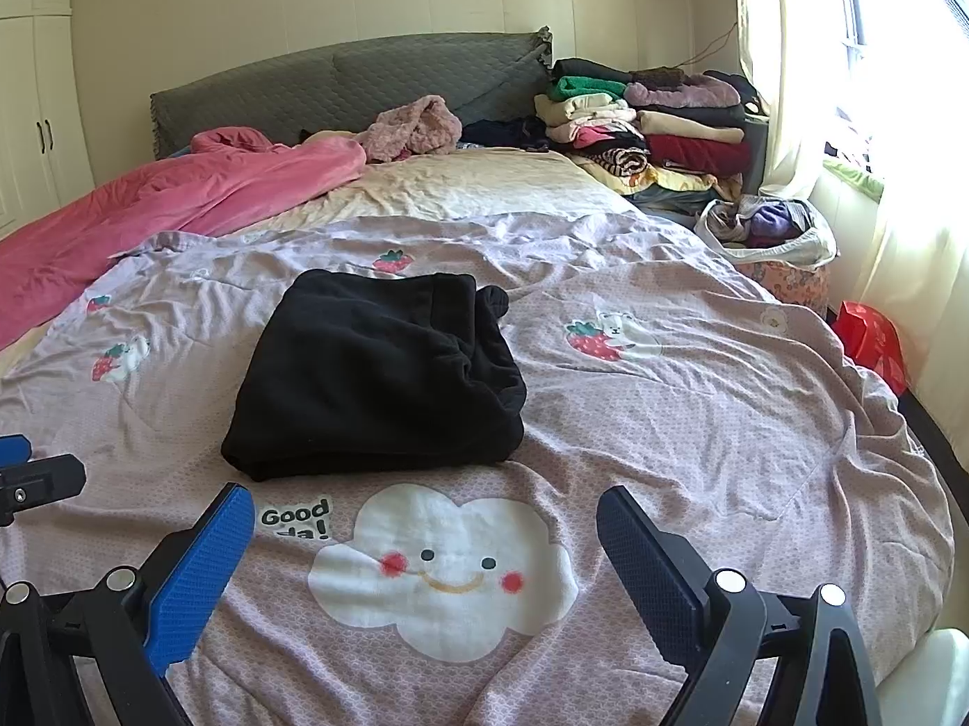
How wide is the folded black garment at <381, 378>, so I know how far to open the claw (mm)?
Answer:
Just about 200 millimetres.
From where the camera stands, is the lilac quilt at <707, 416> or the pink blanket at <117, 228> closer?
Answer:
The lilac quilt.
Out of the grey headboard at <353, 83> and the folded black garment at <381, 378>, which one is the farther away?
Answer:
It's the grey headboard.
